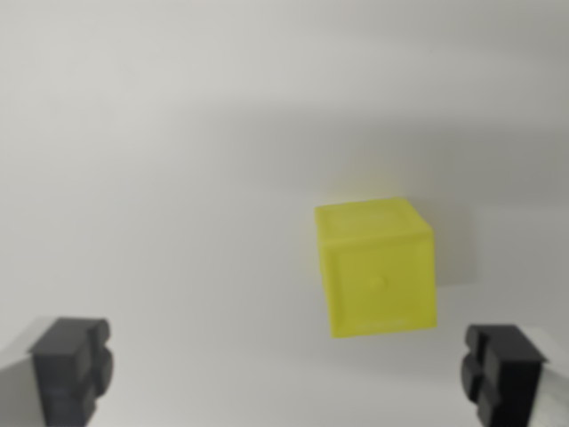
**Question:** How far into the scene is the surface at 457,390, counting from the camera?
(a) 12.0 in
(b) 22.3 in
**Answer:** a

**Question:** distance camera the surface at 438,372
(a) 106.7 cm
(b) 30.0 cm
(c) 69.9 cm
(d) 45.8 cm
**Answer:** b

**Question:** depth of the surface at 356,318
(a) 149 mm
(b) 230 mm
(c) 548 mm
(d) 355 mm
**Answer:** b

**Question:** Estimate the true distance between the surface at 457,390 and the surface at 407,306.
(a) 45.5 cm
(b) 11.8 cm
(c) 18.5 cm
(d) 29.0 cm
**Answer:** b

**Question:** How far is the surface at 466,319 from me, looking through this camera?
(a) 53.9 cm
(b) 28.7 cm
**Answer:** b

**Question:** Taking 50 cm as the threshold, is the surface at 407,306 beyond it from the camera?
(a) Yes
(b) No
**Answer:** b

